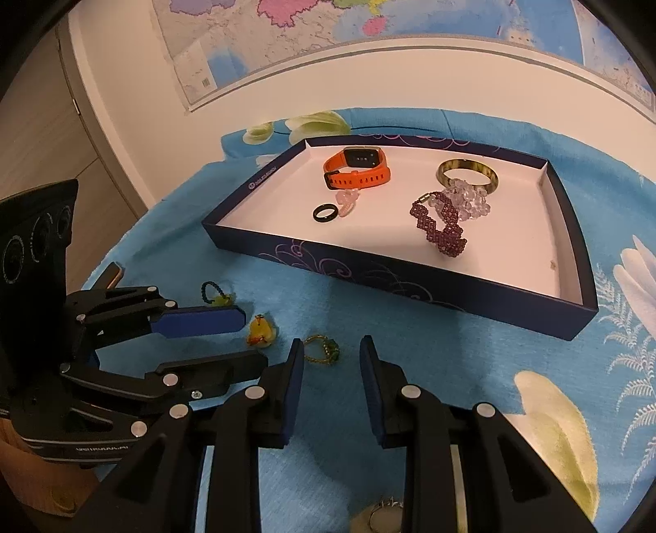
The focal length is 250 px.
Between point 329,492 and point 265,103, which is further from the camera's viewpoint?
point 265,103

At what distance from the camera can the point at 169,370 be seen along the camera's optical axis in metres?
0.09

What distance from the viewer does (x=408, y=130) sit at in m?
0.28

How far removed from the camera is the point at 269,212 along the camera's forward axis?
24.3 centimetres

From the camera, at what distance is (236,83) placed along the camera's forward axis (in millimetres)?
353

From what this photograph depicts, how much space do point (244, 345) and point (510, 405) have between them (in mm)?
156

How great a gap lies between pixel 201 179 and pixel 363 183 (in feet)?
1.14

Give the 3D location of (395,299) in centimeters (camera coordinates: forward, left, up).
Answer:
(14.5, -3.8, -0.9)

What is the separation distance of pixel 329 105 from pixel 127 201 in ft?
3.87

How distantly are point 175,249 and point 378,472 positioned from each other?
289mm

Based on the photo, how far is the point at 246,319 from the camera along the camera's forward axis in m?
0.16

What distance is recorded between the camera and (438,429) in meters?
0.06

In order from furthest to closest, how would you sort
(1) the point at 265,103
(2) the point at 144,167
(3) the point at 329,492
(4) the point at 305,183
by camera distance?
(2) the point at 144,167
(1) the point at 265,103
(4) the point at 305,183
(3) the point at 329,492

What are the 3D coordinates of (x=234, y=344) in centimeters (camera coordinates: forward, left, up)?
(15.2, 6.2, -4.0)

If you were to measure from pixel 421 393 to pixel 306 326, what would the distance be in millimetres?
87

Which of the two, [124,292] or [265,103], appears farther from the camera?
[265,103]

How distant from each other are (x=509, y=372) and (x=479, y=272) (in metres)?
0.07

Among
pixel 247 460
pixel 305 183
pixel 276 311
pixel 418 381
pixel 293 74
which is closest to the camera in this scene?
pixel 247 460

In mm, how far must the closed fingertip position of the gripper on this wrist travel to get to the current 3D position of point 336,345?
6

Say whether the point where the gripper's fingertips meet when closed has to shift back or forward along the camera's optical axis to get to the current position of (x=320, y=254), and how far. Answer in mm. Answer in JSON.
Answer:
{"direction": "forward", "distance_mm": 22}

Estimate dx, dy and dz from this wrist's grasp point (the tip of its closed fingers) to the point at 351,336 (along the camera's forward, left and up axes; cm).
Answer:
(0.8, -1.1, 0.7)

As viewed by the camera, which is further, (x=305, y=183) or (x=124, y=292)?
(x=305, y=183)

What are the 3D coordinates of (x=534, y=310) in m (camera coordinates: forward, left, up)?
(0.095, -0.102, -0.013)

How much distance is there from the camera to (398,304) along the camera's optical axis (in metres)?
0.14

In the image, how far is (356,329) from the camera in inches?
5.48

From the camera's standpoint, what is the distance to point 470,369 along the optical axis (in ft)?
0.35

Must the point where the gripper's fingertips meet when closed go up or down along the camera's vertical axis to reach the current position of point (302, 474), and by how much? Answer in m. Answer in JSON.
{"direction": "down", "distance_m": 0.054}
